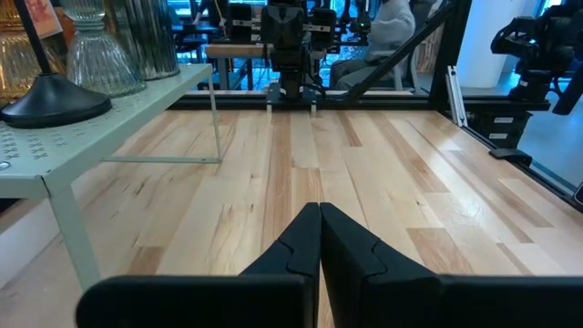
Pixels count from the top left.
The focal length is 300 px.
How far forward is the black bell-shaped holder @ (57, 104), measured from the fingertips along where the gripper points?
Estimated 10.6 centimetres.
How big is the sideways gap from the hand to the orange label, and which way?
Close to 25.3 centimetres to the left.
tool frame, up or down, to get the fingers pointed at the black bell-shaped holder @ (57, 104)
In the gripper's frame, the vertical direction toward the black bell-shaped holder @ (57, 104) is up.
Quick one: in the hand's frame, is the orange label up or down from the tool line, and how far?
Approximately 8.7 centimetres up.
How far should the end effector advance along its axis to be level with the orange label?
Approx. 22.0 centimetres.
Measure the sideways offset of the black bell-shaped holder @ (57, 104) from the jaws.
For the black bell-shaped holder @ (57, 104): 17.2 centimetres to the left.
